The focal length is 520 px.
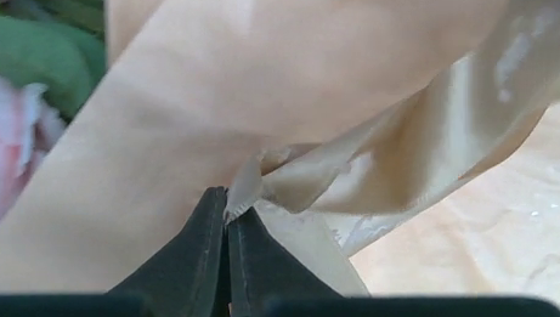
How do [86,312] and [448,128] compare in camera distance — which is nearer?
[86,312]

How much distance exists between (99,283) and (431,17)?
0.158 m

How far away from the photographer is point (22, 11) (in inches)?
8.01

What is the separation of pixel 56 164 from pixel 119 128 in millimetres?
23

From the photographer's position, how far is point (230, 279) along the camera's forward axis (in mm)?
87

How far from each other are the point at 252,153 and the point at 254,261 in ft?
0.295

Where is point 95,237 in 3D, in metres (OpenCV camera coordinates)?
(-0.061, 0.026, 0.167)

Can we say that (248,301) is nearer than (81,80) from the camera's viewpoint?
Yes

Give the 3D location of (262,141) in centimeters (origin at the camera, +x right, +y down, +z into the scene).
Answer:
(-0.6, -0.6, 18.2)

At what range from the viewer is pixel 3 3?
203mm

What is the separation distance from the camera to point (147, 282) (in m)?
0.082

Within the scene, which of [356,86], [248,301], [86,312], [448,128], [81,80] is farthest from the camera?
[356,86]

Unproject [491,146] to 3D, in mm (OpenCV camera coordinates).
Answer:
(58, -4, 148)

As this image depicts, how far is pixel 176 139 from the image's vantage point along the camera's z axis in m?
0.171

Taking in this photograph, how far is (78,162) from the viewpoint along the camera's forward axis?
0.533 feet

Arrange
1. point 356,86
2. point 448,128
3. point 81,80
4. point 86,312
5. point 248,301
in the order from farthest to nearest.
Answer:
point 356,86 → point 81,80 → point 448,128 → point 248,301 → point 86,312

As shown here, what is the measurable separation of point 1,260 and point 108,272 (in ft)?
0.115

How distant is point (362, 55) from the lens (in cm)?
20.1

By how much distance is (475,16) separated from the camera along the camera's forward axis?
20.9 centimetres

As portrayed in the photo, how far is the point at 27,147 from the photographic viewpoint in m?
0.168

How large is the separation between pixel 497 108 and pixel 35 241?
147mm

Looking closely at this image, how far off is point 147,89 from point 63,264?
0.064m

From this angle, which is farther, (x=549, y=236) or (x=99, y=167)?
(x=549, y=236)
